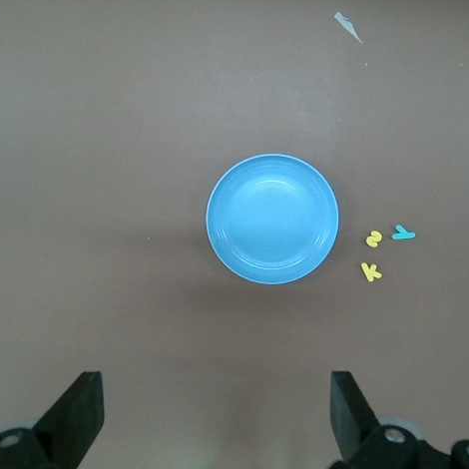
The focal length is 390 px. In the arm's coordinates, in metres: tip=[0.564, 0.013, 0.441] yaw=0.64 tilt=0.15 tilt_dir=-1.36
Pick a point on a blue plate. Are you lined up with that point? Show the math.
Blue plate: at (271, 212)
Going straight down, the gripper lands at: (252, 211)
Offset right in the picture: about 0.029 m
Offset up in the picture: about -0.001 m
Picture right, in the arm's axes = (cos(yaw), sin(yaw)) = (cos(0.64), sin(0.64)) = (0.802, 0.597)
Picture up, in the arm's axes = (-sin(yaw), cos(yaw)) = (-0.597, 0.802)
Move = offset right * picture right + offset up * picture up = 0.029 * (0.802, 0.597) + (-0.001) * (-0.597, 0.802) = (0.024, 0.017) m
Target = tip + move = (0.564, 0.013) + (0.024, 0.017) = (0.588, 0.030) m
Distance to move = sqrt(0.024^2 + 0.017^2) = 0.029 m
Lined up (within 0.02 m)? 0.029 >= 0.02, so no
